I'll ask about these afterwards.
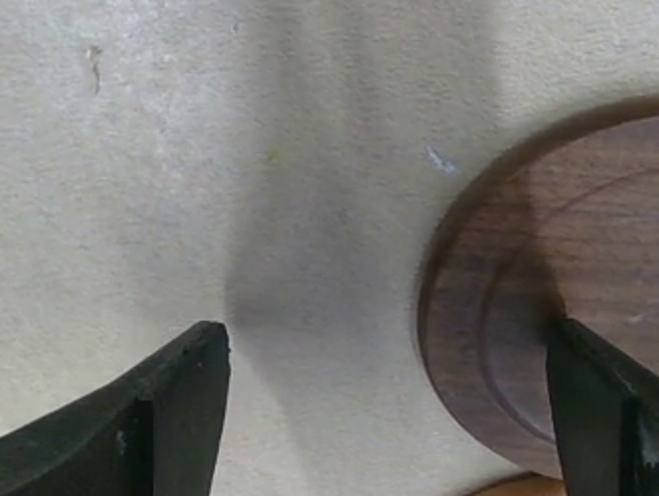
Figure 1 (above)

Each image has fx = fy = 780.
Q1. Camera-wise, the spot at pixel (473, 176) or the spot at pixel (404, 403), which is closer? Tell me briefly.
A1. Looks like the spot at pixel (473, 176).

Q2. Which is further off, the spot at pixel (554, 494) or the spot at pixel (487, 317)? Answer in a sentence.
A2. The spot at pixel (554, 494) is the farther one.

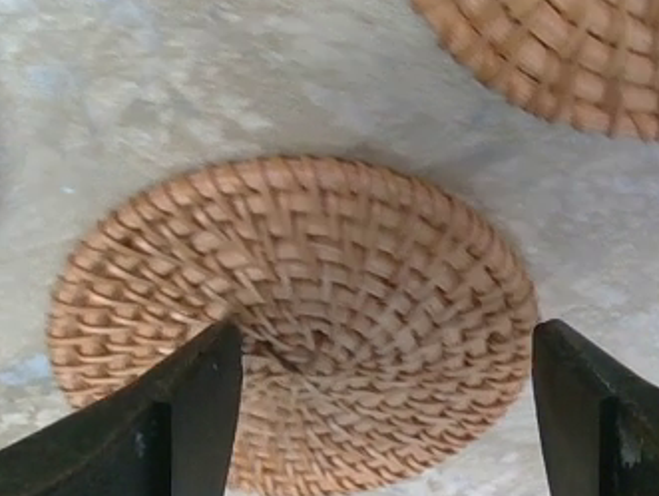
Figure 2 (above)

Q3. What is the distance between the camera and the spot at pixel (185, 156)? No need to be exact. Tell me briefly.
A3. 5 in from the camera.

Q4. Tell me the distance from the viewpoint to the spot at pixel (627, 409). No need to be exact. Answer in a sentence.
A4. It's 4 in away.

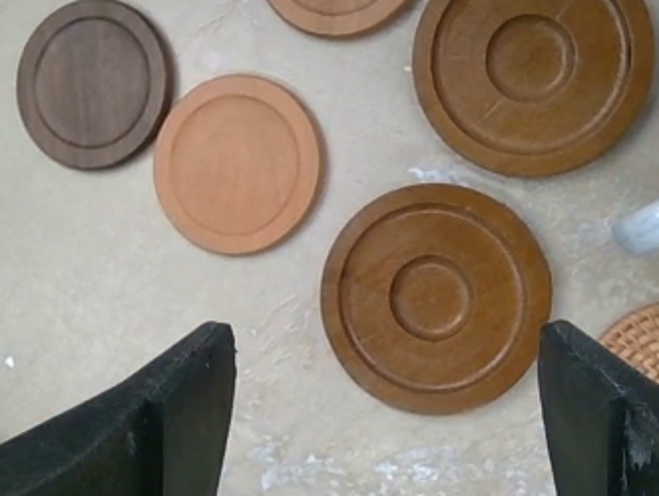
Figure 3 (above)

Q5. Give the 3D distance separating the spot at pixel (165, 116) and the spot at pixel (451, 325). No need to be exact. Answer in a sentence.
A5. My estimate is 7 in.

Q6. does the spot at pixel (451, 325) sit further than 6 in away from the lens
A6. yes

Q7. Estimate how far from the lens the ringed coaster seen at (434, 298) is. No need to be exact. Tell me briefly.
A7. Looks like 15 in.

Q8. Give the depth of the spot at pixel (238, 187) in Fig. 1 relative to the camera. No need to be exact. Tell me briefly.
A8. 6 in, roughly.

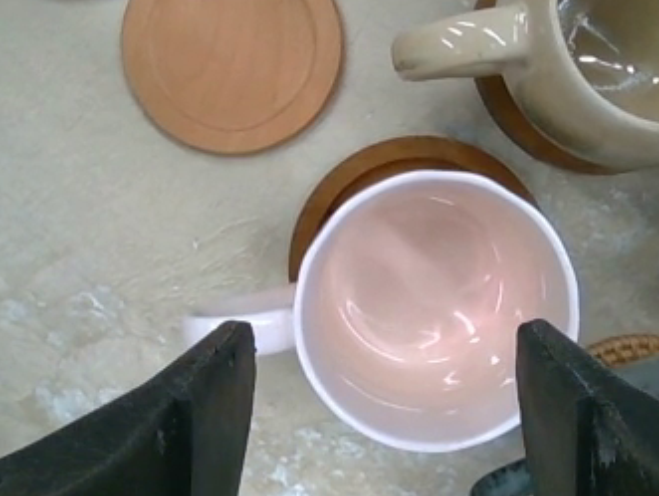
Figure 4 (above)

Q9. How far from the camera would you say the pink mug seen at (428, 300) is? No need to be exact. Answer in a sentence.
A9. I'd say 13 in.

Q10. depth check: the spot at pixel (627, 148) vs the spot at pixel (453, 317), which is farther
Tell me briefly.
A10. The spot at pixel (453, 317).

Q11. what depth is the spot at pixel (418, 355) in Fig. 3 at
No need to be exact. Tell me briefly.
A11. Roughly 15 in from the viewpoint.

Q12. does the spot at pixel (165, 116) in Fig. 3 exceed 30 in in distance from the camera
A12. no

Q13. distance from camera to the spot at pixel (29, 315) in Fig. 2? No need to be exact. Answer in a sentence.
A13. That's 6 in.

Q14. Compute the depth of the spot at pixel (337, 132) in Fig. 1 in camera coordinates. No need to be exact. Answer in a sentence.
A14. I'd estimate 5 in.

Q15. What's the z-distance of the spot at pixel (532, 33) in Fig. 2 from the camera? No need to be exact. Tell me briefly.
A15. Somewhere near 5 in.

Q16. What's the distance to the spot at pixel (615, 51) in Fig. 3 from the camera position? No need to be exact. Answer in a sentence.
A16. It's about 13 in away.

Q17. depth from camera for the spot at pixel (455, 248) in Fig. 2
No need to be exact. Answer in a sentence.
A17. It's roughly 6 in from the lens.

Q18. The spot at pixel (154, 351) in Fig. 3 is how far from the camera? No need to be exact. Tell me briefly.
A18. 16 in, roughly.

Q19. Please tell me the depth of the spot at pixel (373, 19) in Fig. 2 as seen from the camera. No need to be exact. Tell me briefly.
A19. About 5 in.

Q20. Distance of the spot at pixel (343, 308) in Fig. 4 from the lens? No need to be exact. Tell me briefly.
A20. Looks like 13 in.

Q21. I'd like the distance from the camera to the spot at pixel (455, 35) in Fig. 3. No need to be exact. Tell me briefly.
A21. Close to 14 in.

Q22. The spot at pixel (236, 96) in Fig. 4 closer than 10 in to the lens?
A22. no

